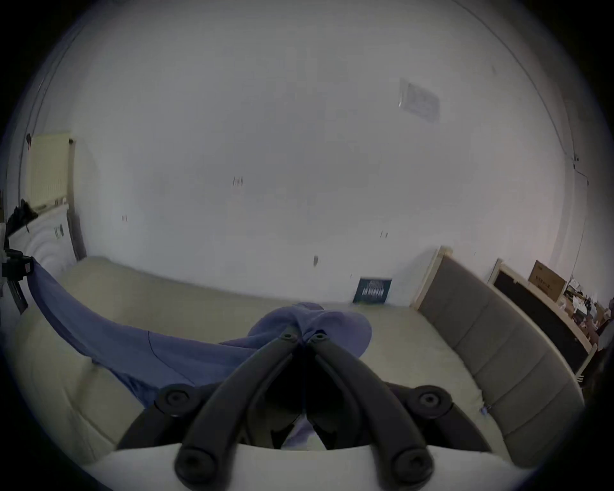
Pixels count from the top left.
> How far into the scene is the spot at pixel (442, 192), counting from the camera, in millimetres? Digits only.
676
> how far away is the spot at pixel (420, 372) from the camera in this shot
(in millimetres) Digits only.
425
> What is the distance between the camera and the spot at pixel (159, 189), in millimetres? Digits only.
574
